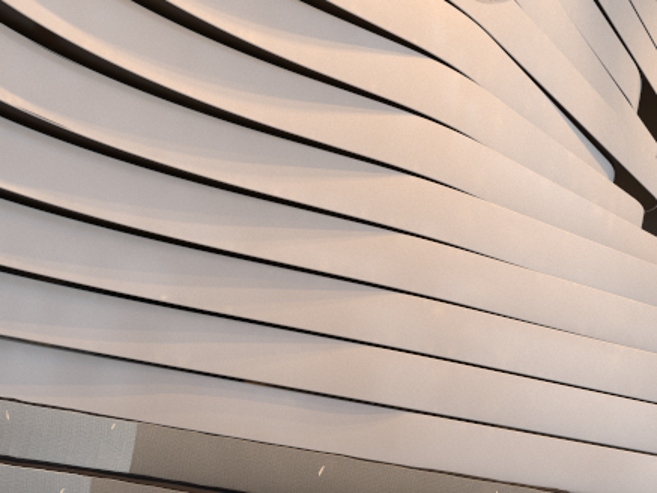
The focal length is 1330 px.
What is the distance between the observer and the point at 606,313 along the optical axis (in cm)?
481

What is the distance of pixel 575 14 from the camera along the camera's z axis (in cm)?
548

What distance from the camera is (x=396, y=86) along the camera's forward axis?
410 centimetres

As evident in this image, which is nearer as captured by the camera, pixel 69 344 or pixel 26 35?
pixel 26 35

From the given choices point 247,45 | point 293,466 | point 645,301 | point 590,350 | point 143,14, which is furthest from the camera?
point 645,301

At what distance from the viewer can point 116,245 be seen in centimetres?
375

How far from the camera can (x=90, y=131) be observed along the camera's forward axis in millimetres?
3449

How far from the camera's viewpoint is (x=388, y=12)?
4022 mm

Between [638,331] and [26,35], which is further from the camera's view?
[638,331]

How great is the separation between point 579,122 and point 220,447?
231cm

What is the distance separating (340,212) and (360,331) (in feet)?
1.23

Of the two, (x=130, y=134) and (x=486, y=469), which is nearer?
(x=130, y=134)

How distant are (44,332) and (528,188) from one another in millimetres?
1863

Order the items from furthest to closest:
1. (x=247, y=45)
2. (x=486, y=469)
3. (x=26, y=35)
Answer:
1. (x=486, y=469)
2. (x=247, y=45)
3. (x=26, y=35)

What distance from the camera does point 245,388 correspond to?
158 inches

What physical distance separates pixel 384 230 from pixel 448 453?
744mm

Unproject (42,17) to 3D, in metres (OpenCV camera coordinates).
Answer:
(-0.67, -0.53, 3.11)

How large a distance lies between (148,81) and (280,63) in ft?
1.58

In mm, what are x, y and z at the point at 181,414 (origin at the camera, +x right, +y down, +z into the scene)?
(-441, 503, 3944)

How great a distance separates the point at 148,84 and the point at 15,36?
19.5 inches

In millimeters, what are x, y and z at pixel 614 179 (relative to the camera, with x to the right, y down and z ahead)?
(1345, -305, 6540)

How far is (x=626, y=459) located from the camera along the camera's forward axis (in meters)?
4.54

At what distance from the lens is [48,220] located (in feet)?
11.8
